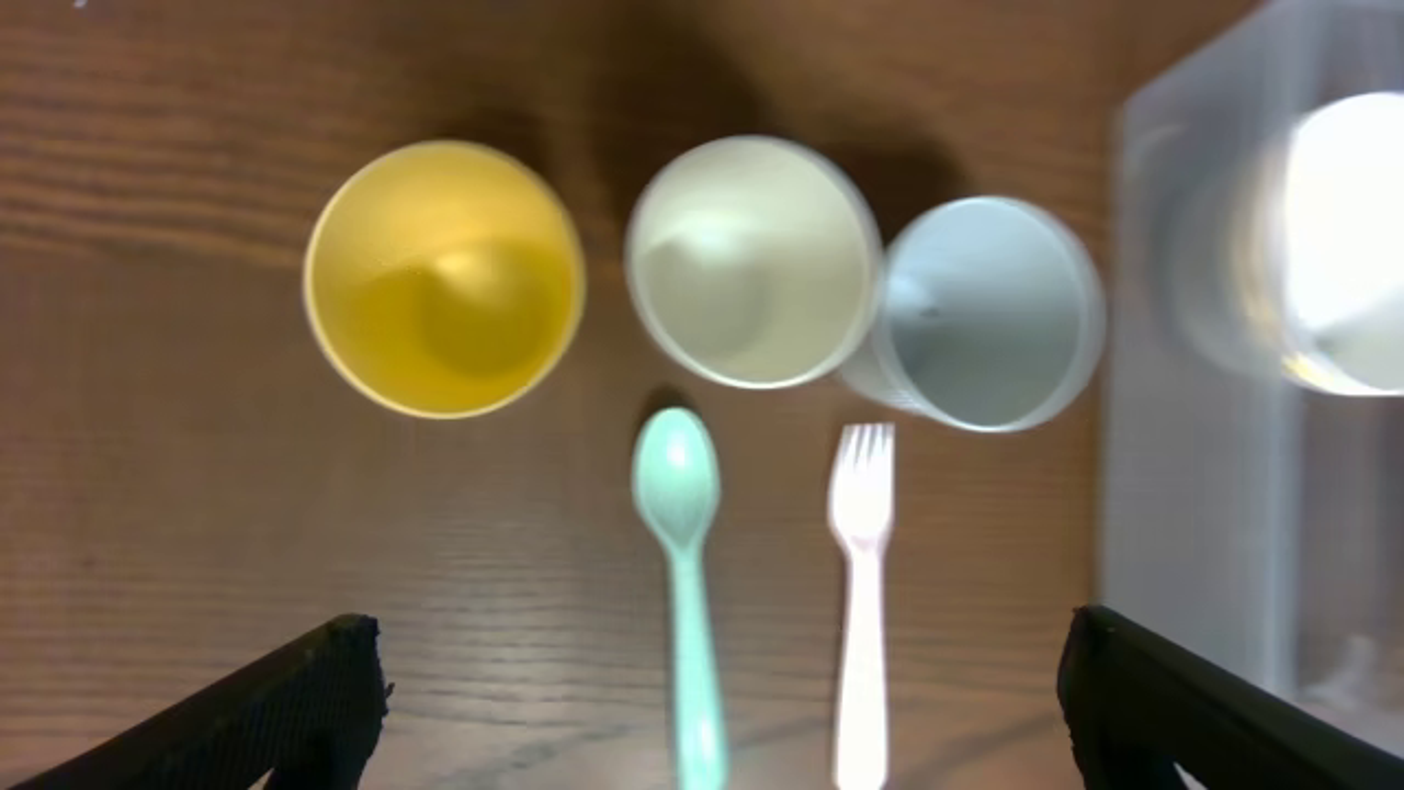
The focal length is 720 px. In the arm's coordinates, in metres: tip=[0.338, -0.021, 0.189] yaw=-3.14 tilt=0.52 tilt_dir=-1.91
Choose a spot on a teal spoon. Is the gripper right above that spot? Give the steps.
Teal spoon: pixel (674, 457)
Where the gripper would land: (610, 495)
Offset right in the picture ≈ 0.025 m
Offset up in the picture ≈ 0.016 m
Picture right, in the arm's axes = (cos(yaw), sin(yaw)) = (cos(-3.14), sin(-3.14)) = (-1.000, -0.002)
Picture up, in the arm's axes = (-sin(yaw), cos(yaw)) = (0.002, -1.000)
Move = offset right · picture right + offset up · picture up = 0.025 · (-1.000, -0.002) + 0.016 · (0.002, -1.000) = (-0.025, -0.016) m
Target = tip + move = (0.338, -0.021) + (-0.025, -0.016) = (0.313, -0.037) m
Distance to move = √((-0.025)² + (-0.016)²) = 0.030 m
Lined up (within 0.02 m)? 0.030 ≥ 0.02, so no
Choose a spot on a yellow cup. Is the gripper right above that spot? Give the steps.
Yellow cup: pixel (446, 266)
Where the gripper would land: (610, 495)
Offset right in the picture ≈ -0.065 m
Offset up in the picture ≈ 0.089 m
Picture right, in the arm's axes = (cos(yaw), sin(yaw)) = (cos(-3.14), sin(-3.14)) = (-1.000, -0.002)
Picture up, in the arm's axes = (-sin(yaw), cos(yaw)) = (0.002, -1.000)
Move = offset right · picture right + offset up · picture up = -0.065 · (-1.000, -0.002) + 0.089 · (0.002, -1.000) = (0.065, -0.089) m
Target = tip + move = (0.338, -0.021) + (0.065, -0.089) = (0.403, -0.110) m
Distance to move = √(0.065² + (-0.089)²) = 0.110 m
Lined up (within 0.02 m)? 0.110 ≥ 0.02, so no
